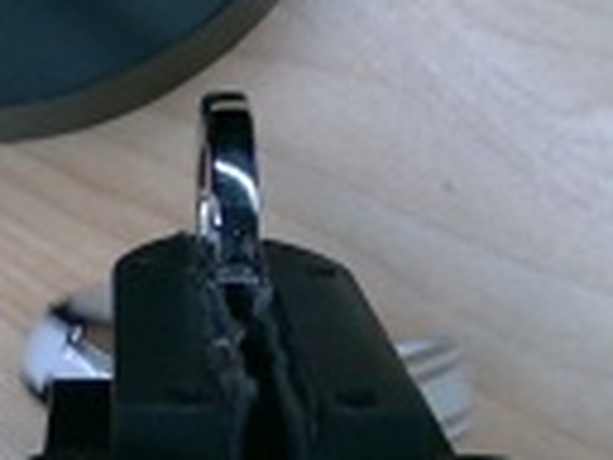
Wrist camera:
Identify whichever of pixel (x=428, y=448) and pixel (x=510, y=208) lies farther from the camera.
pixel (x=510, y=208)

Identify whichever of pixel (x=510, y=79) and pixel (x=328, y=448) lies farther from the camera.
pixel (x=510, y=79)

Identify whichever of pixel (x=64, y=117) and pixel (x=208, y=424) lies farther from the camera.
pixel (x=64, y=117)

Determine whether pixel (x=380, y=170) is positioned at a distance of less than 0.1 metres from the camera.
No.

